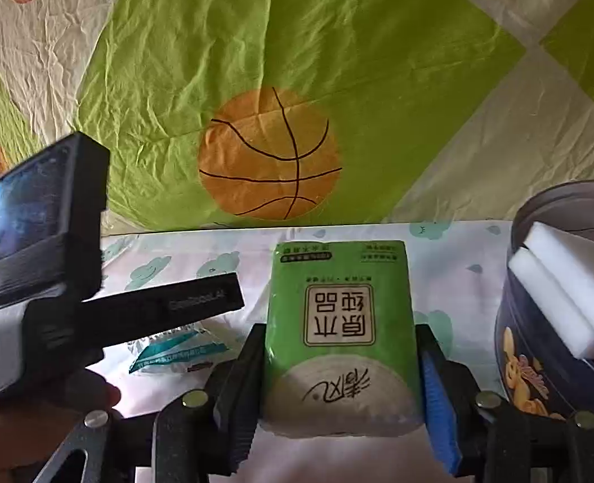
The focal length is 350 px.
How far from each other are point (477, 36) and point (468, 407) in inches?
10.59

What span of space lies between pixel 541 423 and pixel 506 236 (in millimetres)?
259

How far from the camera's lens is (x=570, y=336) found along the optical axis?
9.0 centimetres

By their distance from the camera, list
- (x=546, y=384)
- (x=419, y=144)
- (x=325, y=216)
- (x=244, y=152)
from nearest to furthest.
(x=546, y=384) → (x=419, y=144) → (x=244, y=152) → (x=325, y=216)

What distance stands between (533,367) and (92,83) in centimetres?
46.8

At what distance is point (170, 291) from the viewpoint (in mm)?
155

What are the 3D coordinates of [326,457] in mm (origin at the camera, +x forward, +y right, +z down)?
(151, 12, 110)

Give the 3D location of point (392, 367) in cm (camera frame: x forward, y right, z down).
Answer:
(9.3, 2.7, 3.7)

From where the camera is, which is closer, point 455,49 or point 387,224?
point 455,49

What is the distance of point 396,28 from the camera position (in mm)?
225

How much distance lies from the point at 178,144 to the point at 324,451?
30.8 cm

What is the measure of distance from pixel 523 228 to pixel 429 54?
15.4 cm

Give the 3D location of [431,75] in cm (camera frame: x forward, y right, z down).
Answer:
(24.3, 10.6, -13.6)

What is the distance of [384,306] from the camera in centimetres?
10.6

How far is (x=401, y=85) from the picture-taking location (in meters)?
0.25

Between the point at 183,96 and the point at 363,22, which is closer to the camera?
the point at 363,22

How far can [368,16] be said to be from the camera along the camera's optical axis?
22.4cm

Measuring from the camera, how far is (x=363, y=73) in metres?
0.25

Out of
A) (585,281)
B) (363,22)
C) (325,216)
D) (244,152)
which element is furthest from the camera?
(325,216)

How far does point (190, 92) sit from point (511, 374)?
33.8 centimetres

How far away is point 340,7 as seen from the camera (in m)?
0.22

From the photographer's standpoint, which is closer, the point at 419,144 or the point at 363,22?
the point at 363,22

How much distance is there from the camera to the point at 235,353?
23.3 centimetres
